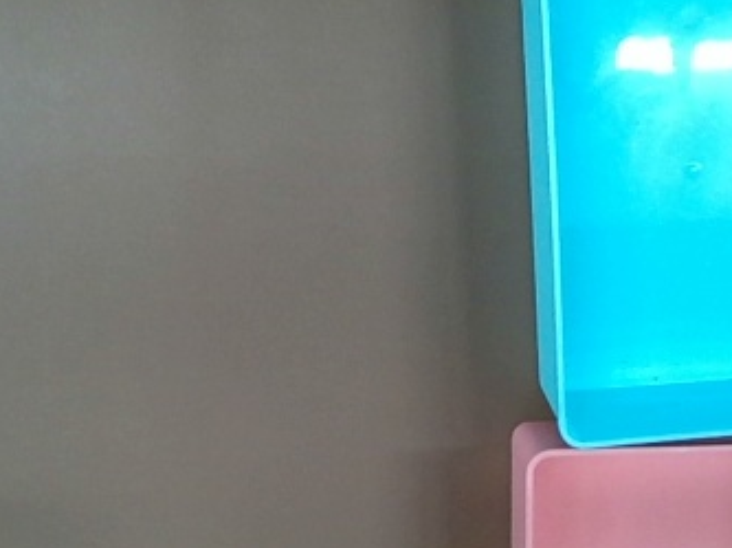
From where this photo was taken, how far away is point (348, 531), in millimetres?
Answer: 615 millimetres
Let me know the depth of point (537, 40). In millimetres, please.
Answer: 520 millimetres
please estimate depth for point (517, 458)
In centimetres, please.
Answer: 58.7 centimetres
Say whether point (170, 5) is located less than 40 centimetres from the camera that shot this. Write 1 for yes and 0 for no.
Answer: 0
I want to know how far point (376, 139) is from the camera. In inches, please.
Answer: 23.2 inches
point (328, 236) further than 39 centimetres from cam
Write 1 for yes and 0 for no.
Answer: 1
